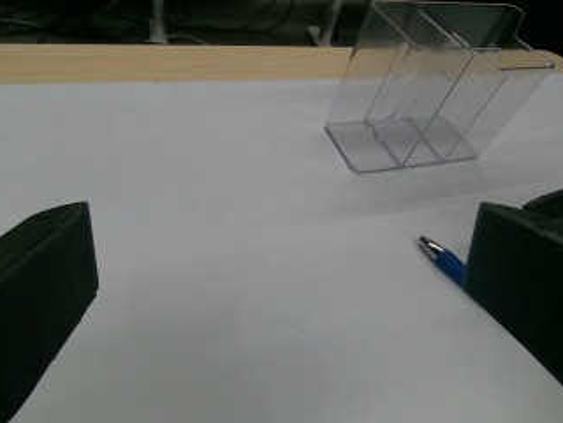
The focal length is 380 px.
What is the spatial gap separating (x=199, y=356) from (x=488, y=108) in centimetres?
25.6

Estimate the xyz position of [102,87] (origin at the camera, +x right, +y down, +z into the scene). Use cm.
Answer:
(-14.4, -10.0, 29.8)

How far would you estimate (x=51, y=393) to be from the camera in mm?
159

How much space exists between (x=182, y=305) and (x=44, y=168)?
0.132 m

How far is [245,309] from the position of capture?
20.6cm

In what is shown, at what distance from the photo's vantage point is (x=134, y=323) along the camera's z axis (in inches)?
7.38

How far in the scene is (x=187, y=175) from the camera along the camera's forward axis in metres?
0.258

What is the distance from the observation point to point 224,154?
0.278m

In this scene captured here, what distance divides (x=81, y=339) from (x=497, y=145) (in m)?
0.365

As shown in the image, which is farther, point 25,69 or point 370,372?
point 25,69

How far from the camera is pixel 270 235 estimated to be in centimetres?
24.1

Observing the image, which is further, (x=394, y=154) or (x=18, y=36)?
(x=18, y=36)

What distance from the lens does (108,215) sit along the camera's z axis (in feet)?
0.734

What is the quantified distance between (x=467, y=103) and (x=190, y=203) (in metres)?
0.199

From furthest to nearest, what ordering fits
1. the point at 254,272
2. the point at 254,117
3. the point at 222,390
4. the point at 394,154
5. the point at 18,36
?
1. the point at 18,36
2. the point at 254,117
3. the point at 394,154
4. the point at 254,272
5. the point at 222,390

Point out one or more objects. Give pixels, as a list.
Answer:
- clear organizer [431,87]

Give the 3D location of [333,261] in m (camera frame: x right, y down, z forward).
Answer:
(0.032, 0.031, 0.238)

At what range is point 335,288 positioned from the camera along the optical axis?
0.226 m
